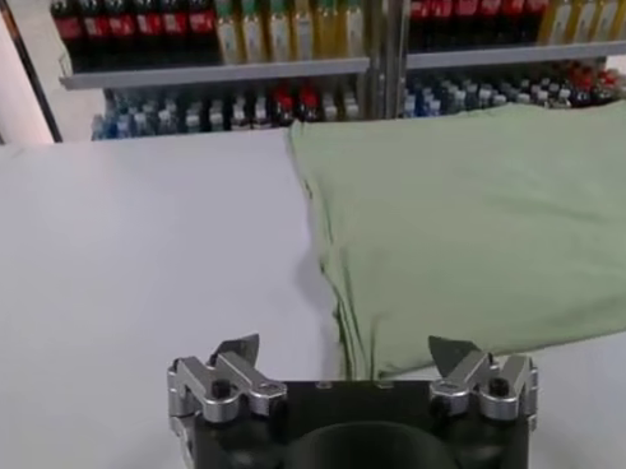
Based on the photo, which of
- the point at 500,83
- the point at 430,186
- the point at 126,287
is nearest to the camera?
the point at 126,287

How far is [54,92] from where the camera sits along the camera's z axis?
5.433ft

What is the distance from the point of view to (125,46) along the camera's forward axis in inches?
46.13

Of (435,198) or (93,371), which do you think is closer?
(93,371)

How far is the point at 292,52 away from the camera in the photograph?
1215 mm

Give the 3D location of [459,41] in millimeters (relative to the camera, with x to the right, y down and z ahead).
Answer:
(440, -579, 1244)

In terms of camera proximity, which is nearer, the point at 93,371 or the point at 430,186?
the point at 93,371

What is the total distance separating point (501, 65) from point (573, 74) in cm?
23.6

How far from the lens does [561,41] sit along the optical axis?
4.114 feet

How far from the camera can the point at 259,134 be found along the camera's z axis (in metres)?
0.595

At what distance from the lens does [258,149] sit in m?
0.554

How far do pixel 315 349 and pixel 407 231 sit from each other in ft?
0.523

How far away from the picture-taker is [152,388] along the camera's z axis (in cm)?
27.1

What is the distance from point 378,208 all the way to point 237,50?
0.952 m

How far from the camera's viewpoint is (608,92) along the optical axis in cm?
134.1

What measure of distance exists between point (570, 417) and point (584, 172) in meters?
0.334

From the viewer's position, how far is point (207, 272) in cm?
36.4

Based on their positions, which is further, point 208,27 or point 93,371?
point 208,27

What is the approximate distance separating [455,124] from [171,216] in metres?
0.411

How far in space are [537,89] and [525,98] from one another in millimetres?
80

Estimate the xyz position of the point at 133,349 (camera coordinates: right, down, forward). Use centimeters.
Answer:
(-12.7, 8.1, 29.6)

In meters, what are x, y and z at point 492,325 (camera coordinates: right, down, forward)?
(0.130, 0.066, 0.299)

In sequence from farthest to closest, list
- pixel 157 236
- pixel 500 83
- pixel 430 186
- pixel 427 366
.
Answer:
pixel 500 83
pixel 430 186
pixel 157 236
pixel 427 366
